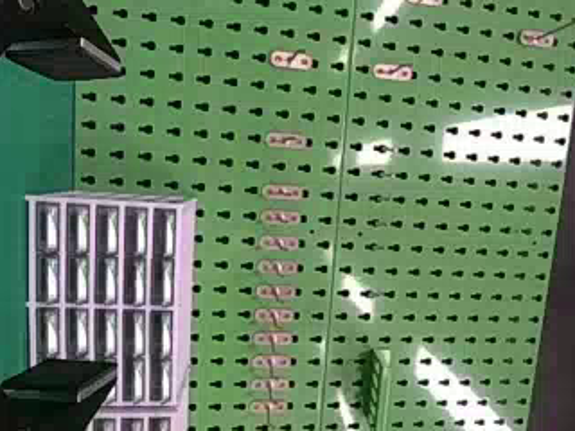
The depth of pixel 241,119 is 736 mm.
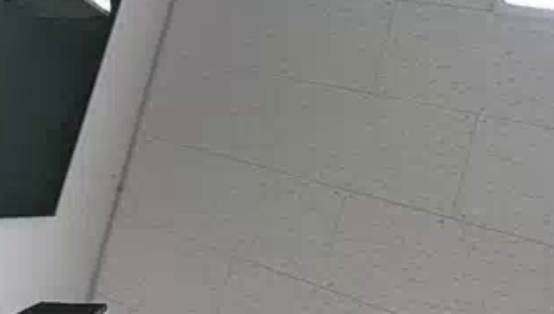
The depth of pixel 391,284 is 1054 mm.
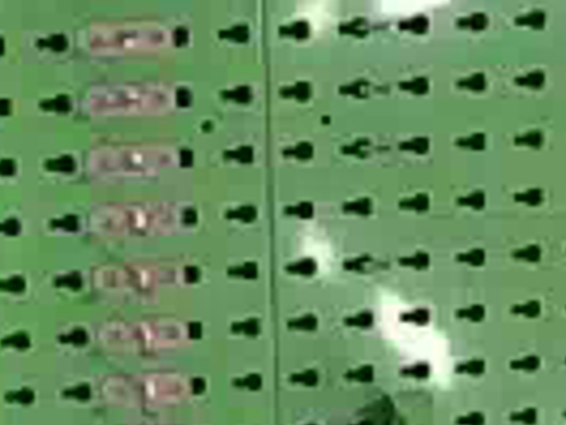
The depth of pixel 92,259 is 773 mm.
